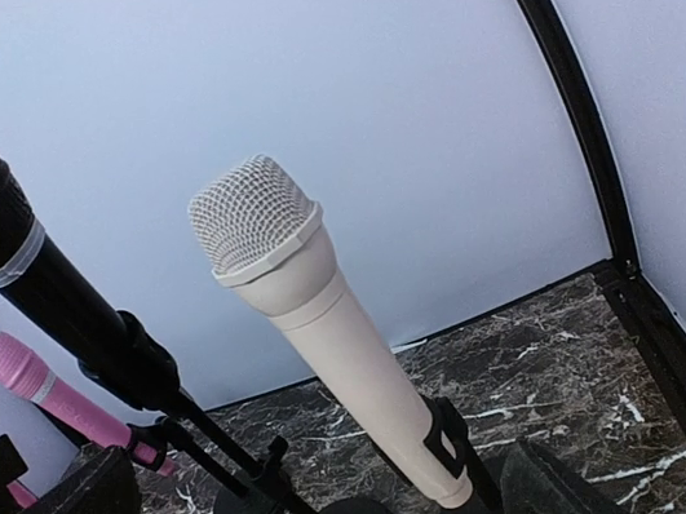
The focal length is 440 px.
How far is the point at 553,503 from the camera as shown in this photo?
0.245 ft

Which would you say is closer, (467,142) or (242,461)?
(242,461)

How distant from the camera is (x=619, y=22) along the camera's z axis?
0.911 ft

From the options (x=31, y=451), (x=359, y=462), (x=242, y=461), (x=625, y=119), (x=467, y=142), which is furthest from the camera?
(x=31, y=451)

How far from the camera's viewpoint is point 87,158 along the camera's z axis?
0.567m

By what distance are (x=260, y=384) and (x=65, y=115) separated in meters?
0.535

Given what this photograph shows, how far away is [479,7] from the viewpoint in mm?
428

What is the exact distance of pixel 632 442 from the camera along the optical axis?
30.6 cm

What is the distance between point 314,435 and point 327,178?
332 mm

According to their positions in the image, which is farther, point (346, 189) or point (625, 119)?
point (346, 189)

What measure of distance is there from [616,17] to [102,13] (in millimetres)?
587

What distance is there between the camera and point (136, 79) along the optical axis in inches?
19.94

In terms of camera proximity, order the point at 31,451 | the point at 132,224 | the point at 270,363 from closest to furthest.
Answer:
1. the point at 132,224
2. the point at 270,363
3. the point at 31,451

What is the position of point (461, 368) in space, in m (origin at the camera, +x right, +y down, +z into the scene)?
(0.145, 0.135, 0.515)

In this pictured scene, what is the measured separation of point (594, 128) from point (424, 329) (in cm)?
36.1

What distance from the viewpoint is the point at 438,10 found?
43.7 cm

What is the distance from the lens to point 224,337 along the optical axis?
686 millimetres

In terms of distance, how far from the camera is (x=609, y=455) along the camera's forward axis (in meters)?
0.310

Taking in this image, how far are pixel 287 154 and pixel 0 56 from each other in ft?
1.650

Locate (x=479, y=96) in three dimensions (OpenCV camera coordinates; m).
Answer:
(0.161, -0.186, 0.476)

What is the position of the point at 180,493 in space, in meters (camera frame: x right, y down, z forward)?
(-0.238, 0.354, 0.564)

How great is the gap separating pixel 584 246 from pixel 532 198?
0.351 ft

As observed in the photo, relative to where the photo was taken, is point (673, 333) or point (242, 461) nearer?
point (242, 461)
